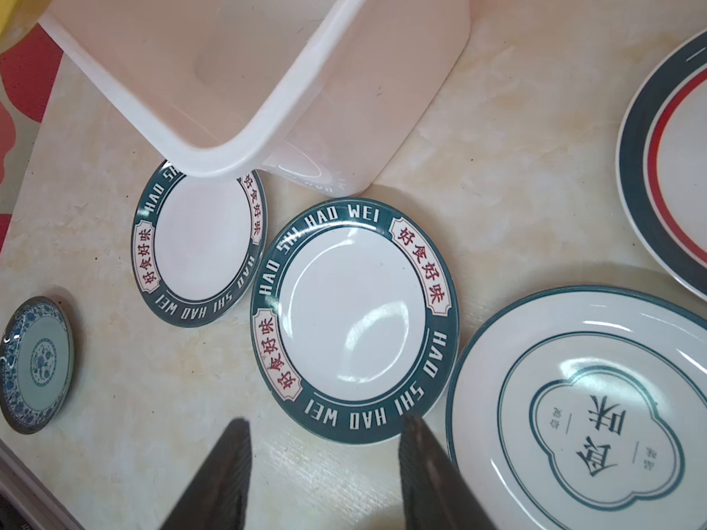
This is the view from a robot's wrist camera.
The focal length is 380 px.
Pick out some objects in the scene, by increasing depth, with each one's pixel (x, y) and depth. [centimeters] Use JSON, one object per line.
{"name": "white plate", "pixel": [354, 314], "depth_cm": 32.6}
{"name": "white plate", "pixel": [196, 245], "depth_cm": 41.4}

